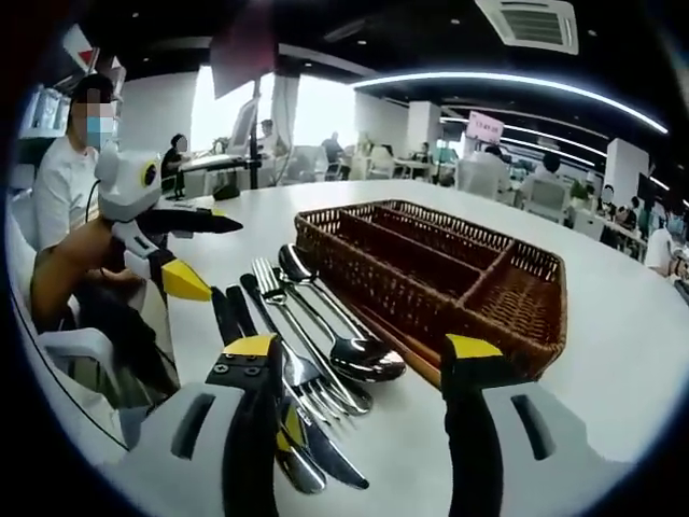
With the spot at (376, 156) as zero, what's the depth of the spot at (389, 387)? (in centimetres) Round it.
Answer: About -352cm.
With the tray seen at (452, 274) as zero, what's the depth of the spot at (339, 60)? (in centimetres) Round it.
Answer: About 305cm.
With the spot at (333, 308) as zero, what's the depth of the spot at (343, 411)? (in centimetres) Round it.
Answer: About -10cm.
